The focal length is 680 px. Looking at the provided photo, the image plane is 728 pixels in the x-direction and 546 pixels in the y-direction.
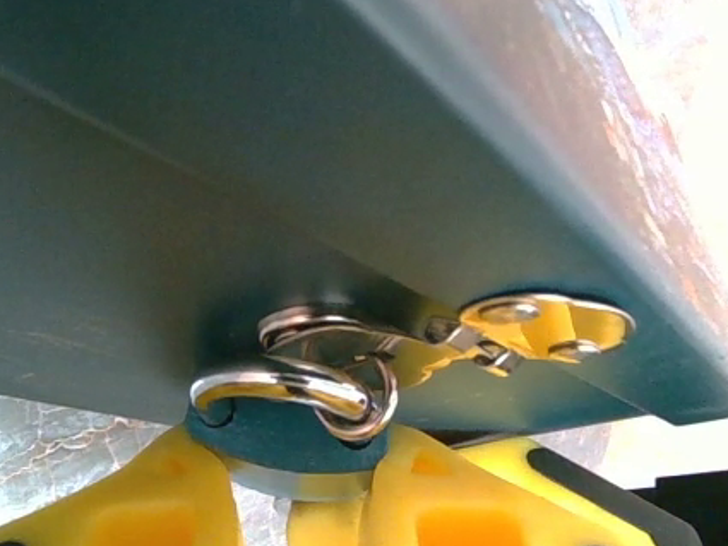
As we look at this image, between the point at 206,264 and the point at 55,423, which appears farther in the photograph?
the point at 55,423

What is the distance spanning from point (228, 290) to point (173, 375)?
2.9 centimetres

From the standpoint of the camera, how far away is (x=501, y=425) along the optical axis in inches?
5.11

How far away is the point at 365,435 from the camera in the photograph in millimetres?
81

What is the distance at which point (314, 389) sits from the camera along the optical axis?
0.246ft

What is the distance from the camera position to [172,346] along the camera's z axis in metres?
0.081

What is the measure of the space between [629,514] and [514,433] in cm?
2.4

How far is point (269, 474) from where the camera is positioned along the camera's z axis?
0.270 feet

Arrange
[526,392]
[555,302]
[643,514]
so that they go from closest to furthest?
1. [555,302]
2. [526,392]
3. [643,514]

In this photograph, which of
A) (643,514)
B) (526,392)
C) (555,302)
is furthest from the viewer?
(643,514)

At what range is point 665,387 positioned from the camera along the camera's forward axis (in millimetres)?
89

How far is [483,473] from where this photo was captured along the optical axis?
0.082 m

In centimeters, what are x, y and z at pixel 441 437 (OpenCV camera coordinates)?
(1.4, 3.0, 13.0)

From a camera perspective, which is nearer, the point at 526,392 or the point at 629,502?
the point at 526,392

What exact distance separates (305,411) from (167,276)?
31 millimetres

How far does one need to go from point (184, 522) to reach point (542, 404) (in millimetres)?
68

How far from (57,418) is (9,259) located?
0.118 metres

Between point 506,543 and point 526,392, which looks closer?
point 506,543

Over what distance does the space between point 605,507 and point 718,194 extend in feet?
1.916

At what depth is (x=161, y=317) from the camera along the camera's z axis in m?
0.073

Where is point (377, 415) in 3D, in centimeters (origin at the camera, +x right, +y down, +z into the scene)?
(0.1, 1.6, 8.0)

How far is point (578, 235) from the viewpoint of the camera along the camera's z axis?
51mm

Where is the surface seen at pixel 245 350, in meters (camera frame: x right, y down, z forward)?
(-0.014, 0.009, 0.081)
